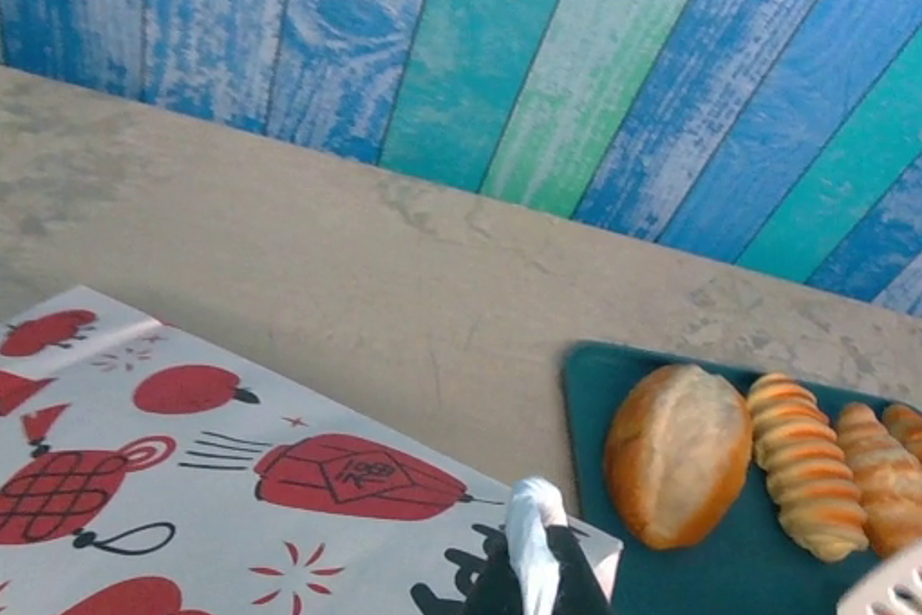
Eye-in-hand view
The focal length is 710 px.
Given the location of the teal tray @ (745, 612), what camera-frame translation (left/right, up/down, forward/back) would bring the bun @ (677, 453) to it? Measure in m. A rough figure will do. Answer: 0.05 to the right, 0.10 down, 0.00 forward
Based on the photo, is the bun too wide to grip with fingers that open to 0.22 m? Yes or no? Answer: no
